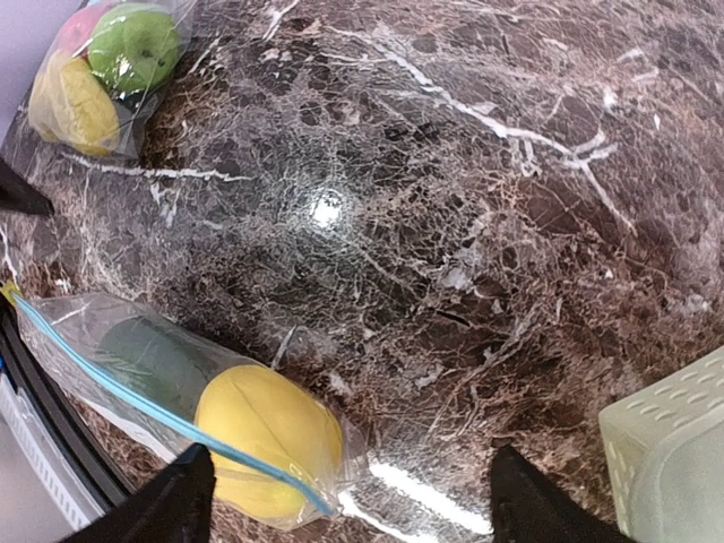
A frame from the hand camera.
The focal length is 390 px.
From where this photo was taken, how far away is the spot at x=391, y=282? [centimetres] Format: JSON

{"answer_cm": 19.4}

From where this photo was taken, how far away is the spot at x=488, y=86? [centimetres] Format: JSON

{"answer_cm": 19.2}

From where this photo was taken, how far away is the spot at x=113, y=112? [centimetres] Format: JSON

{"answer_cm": 23.4}

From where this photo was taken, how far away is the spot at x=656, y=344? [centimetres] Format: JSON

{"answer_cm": 14.7}

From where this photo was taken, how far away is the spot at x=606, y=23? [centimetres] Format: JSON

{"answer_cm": 17.2}

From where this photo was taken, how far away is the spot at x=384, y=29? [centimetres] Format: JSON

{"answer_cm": 21.8}

